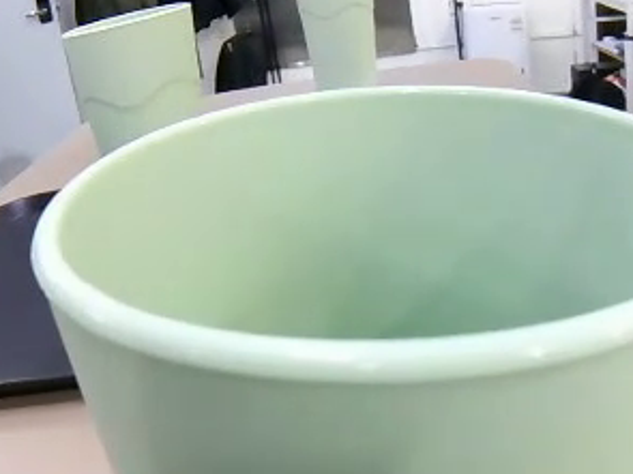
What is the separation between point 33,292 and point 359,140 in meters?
0.44

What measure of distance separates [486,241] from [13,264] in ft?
1.70

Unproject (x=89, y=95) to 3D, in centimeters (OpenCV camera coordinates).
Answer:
(-14.6, -9.3, 48.4)

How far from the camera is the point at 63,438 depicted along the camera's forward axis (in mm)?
343

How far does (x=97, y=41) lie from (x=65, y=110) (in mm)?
4020

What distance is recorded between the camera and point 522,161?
0.12m

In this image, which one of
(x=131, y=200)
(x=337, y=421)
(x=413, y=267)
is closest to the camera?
(x=337, y=421)

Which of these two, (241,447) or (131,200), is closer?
(241,447)

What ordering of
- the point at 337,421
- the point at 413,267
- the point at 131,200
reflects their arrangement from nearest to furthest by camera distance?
the point at 337,421 < the point at 131,200 < the point at 413,267

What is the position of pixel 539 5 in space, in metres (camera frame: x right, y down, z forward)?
(1.226, -1.337, 4.159)

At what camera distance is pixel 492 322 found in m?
0.12

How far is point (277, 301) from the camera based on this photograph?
12.6 centimetres

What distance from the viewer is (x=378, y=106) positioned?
0.12 meters

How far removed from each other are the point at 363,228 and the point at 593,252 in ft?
0.12

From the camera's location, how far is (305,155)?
0.401ft

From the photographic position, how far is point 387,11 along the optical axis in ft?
13.83

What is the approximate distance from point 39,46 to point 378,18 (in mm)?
1880

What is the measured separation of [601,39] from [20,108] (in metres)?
3.10

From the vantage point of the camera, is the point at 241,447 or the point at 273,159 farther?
the point at 273,159

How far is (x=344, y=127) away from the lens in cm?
12.2

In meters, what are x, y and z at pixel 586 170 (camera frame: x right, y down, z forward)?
(0.039, -0.010, 0.108)

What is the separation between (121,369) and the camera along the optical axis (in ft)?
0.21

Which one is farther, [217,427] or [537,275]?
[537,275]
